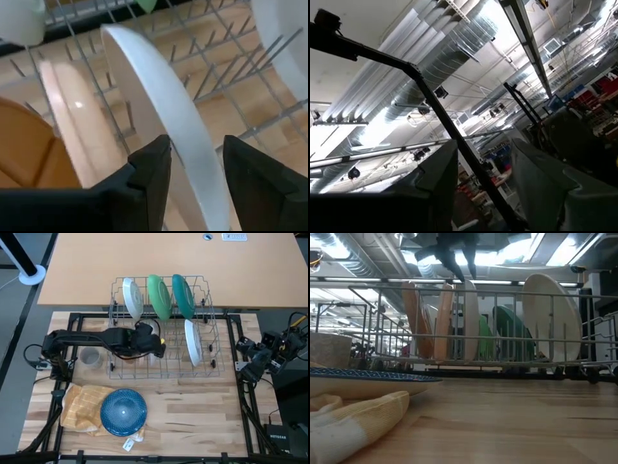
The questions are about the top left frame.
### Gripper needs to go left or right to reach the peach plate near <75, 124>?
left

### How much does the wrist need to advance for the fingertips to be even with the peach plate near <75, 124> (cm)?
1.9

